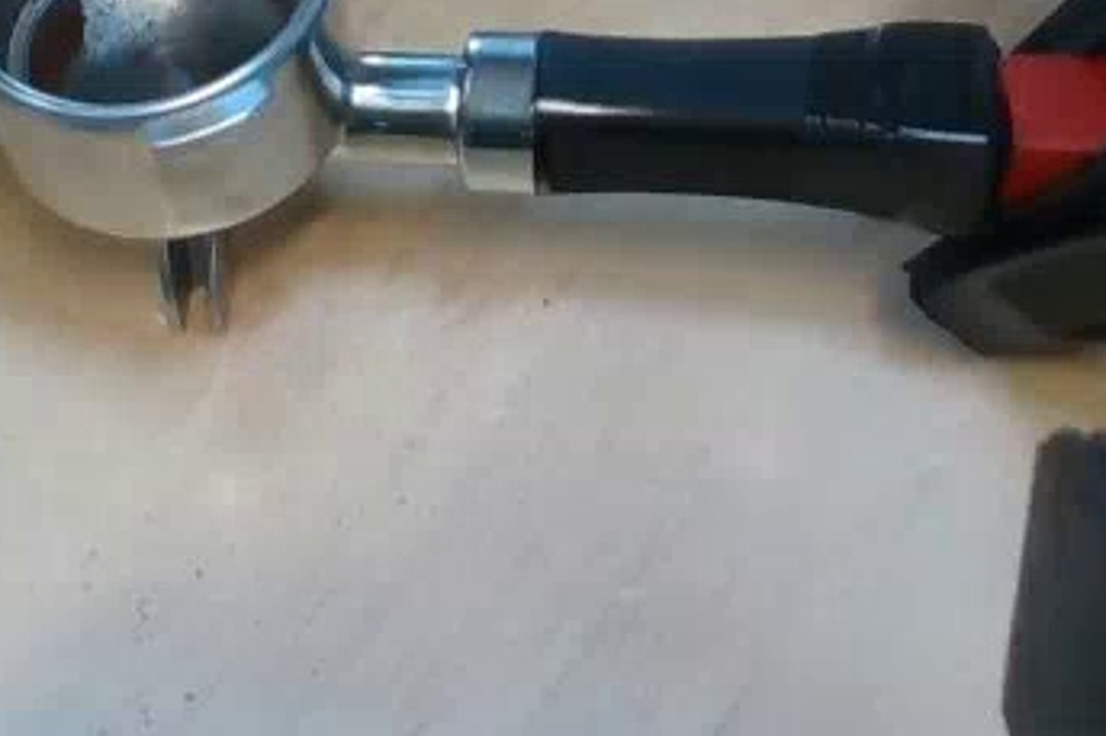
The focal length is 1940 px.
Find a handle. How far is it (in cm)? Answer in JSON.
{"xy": [876, 120], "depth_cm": 29.6}
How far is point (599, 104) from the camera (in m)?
0.30
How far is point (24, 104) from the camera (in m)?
0.29
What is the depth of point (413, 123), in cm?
30.8
